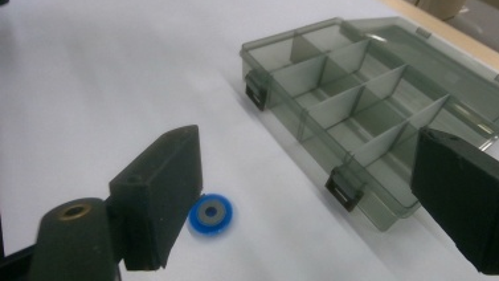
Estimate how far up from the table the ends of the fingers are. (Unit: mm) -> roughly 108 mm
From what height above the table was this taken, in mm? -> roughly 194 mm
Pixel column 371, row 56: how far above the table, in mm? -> roughly 26 mm
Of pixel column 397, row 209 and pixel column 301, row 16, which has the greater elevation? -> pixel column 397, row 209
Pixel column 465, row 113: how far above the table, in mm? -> roughly 33 mm
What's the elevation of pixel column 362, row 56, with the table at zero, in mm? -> roughly 25 mm
